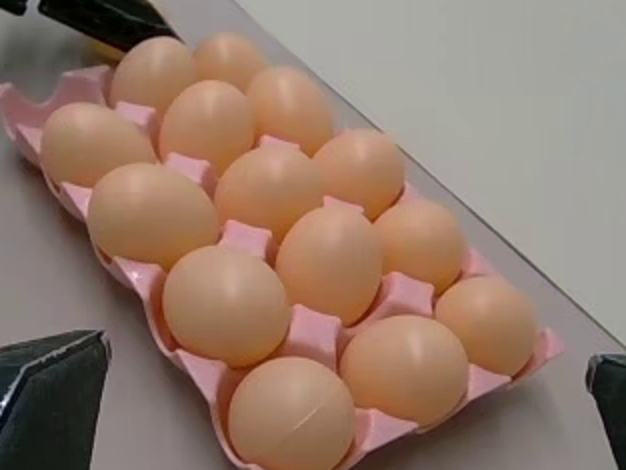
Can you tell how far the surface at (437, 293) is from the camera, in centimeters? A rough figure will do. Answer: 30
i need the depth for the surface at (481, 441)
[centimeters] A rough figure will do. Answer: 29
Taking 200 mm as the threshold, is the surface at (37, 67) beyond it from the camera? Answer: Yep.
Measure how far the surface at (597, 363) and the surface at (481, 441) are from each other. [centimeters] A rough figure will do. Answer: 20
